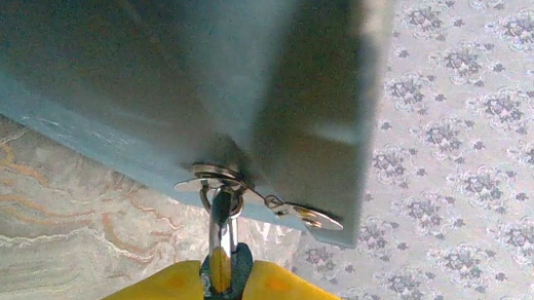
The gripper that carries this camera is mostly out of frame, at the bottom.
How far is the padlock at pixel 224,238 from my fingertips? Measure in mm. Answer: 16 mm
